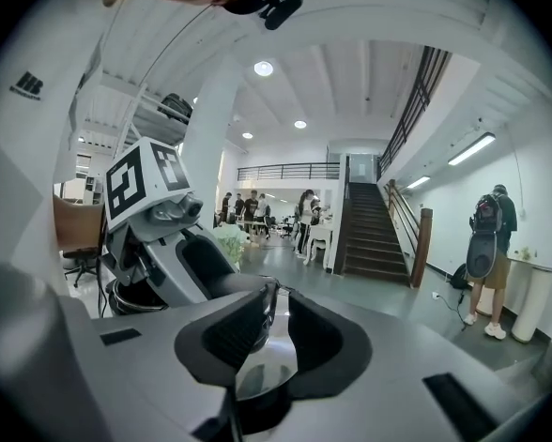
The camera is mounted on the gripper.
How much distance separates the camera from the spot at (360, 107)?
Answer: 4.67 meters
distance camera the spot at (330, 244)
Answer: 2.51 meters
Find the distance between the spot at (380, 305) and the spot at (360, 107).
Answer: 7.29 meters
